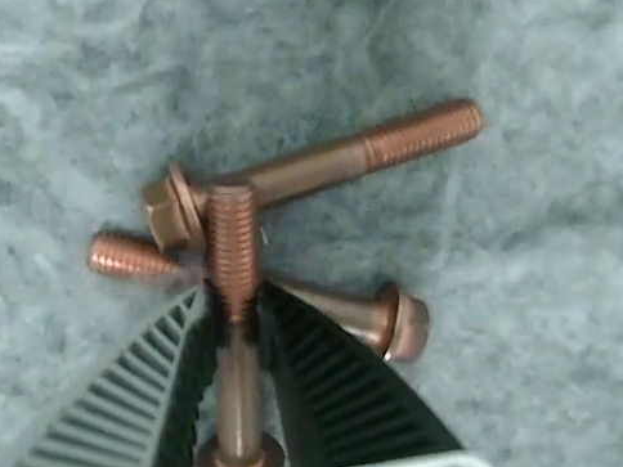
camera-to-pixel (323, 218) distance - 132 millimetres
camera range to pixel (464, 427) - 145 millimetres
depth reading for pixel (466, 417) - 145 millimetres
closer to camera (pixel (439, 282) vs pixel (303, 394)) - Pixel (303, 394)
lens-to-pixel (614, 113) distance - 133 millimetres
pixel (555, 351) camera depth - 143 millimetres
